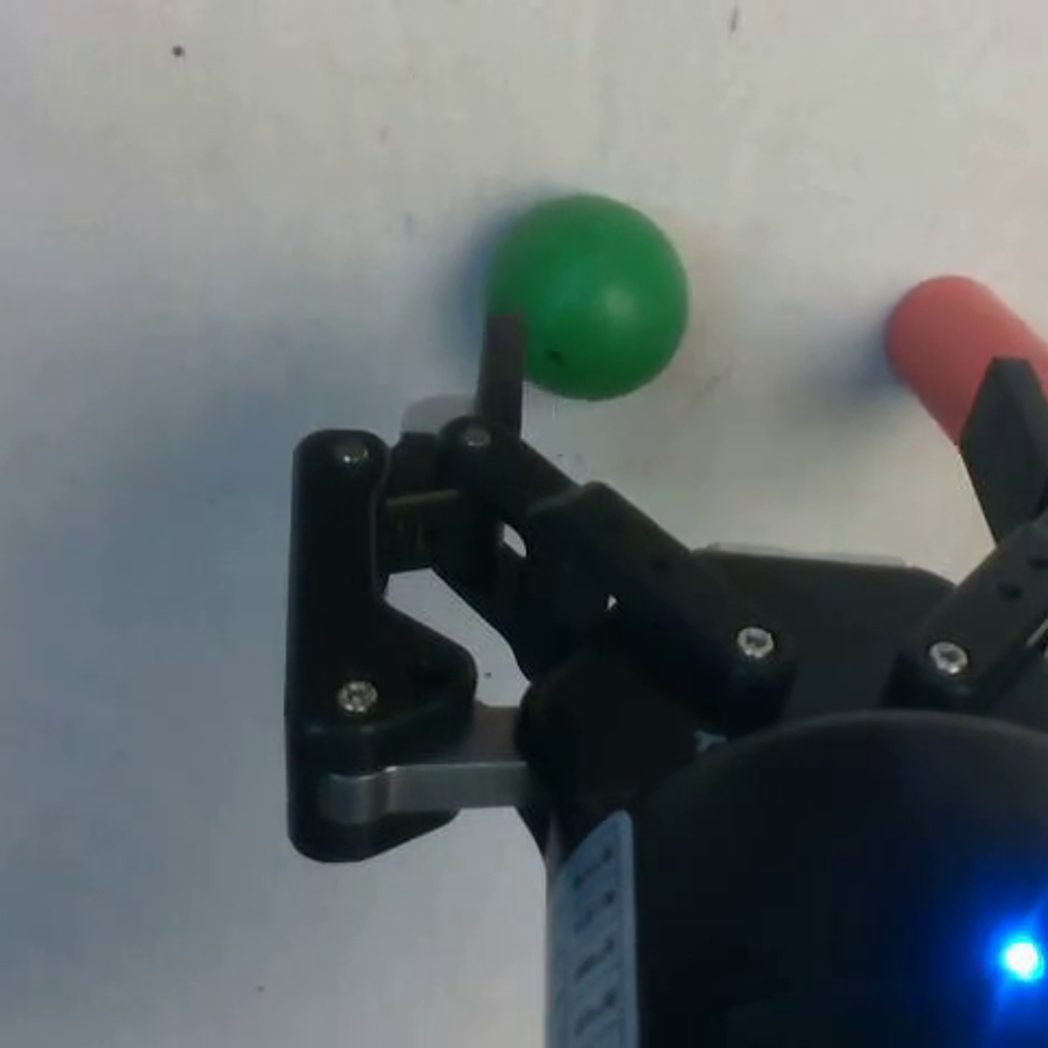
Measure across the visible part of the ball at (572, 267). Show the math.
Real size ≈ 4.3 cm
Opposite edges: (533, 205), (645, 382)
Size in the image = √((645 − 533)² + (382 − 205)²) = 209 px
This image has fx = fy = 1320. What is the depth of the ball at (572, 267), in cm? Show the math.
Distance = focal length × real size ÷ size in the image = 1320 × 4.3 ÷ 209 = 27.2 cm
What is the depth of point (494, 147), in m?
0.288
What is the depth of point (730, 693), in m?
0.135
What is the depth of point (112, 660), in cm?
34.6
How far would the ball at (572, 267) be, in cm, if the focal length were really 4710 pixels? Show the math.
Distance = focal length × real size ÷ size in the image = 4710 × 4.3 ÷ 209 = 96.9 cm
